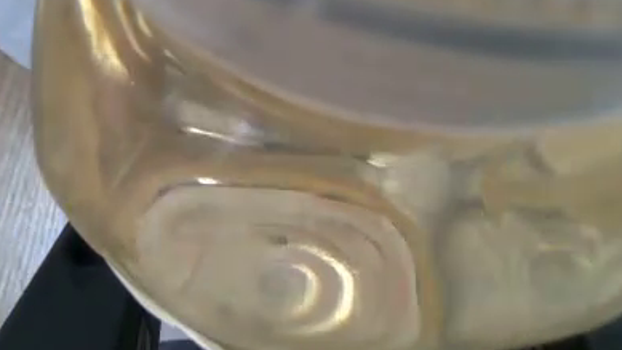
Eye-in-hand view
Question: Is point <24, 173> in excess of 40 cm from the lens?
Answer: no

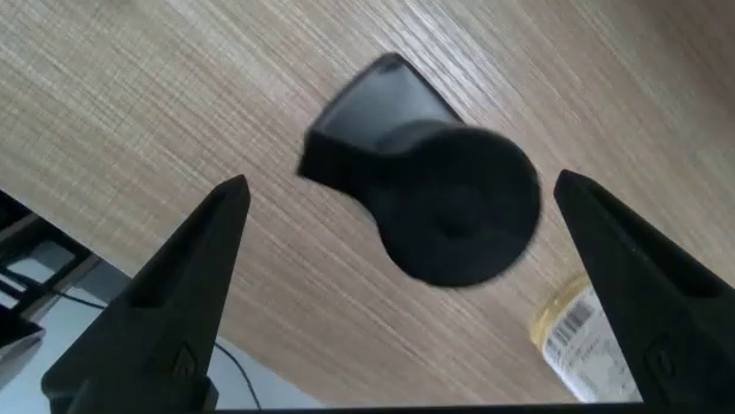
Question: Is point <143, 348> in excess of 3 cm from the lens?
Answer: yes

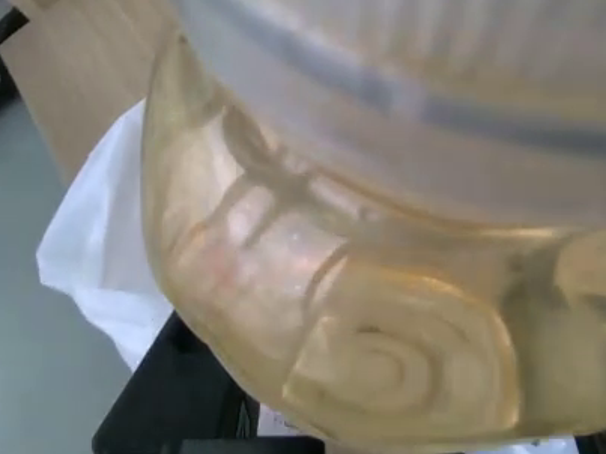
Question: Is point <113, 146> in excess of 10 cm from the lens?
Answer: yes

